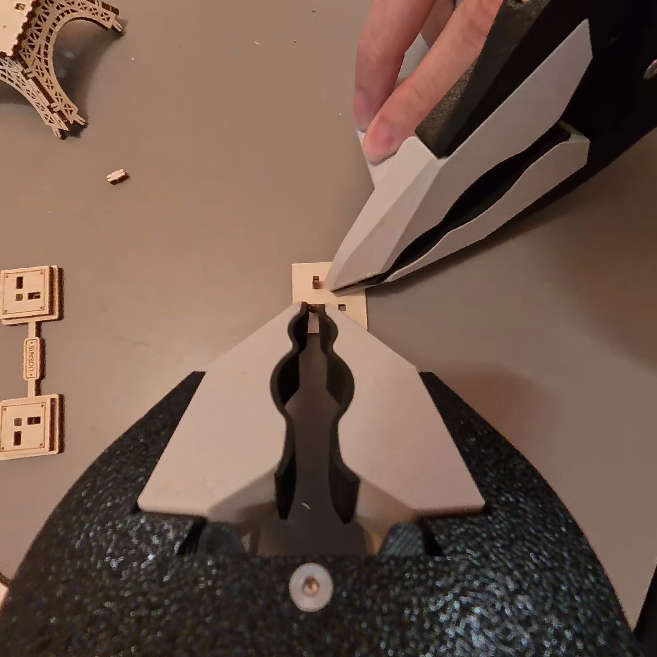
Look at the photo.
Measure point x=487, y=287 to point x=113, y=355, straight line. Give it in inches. Just about 6.6 in.
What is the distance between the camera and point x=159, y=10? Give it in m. I'd say 0.189 m.
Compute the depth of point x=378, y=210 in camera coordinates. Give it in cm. About 12.2 cm from the camera.
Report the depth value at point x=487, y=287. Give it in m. Depth: 0.161 m.
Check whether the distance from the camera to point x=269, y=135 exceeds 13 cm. Yes
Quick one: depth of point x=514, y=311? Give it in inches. 6.3 in, roughly.
